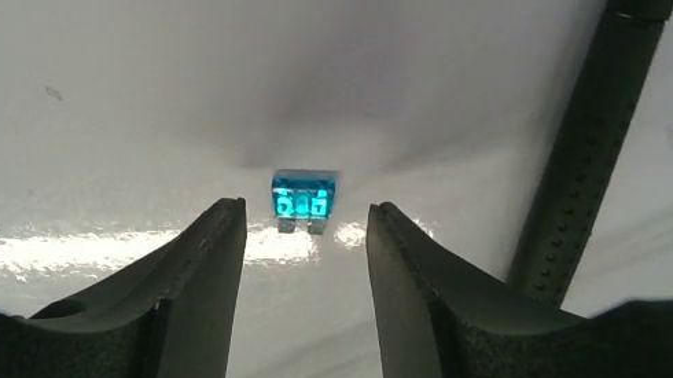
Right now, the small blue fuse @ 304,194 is 14 millimetres from the gripper tips.
